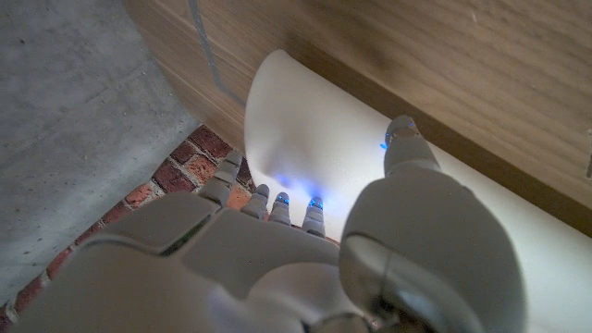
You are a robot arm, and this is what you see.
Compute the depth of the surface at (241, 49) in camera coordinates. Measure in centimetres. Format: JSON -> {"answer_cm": 24.9}
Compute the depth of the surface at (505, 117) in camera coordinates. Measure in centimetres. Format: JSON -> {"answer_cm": 13.4}
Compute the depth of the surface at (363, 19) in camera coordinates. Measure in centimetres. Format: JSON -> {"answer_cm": 14.4}
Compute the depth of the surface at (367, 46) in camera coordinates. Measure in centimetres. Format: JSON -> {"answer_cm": 15.5}
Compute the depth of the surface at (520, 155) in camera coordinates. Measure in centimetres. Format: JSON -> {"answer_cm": 14.5}
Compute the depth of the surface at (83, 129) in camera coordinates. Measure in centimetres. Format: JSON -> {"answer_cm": 43.5}
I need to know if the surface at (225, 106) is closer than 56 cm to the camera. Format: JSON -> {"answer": true}
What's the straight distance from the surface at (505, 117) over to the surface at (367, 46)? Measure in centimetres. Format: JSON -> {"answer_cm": 10.1}
